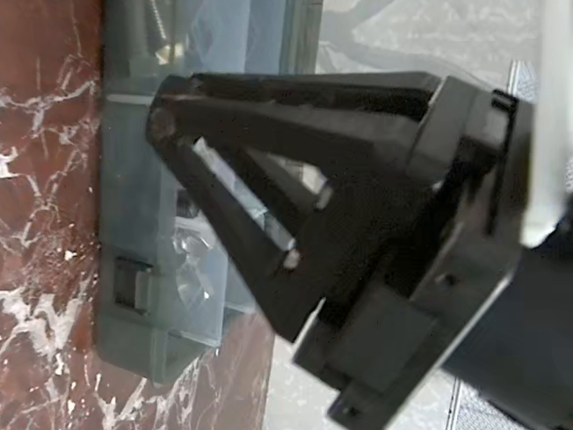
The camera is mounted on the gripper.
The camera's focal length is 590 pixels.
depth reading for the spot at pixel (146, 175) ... 30.3cm
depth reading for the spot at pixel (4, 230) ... 24.5cm
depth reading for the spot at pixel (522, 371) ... 16.8cm
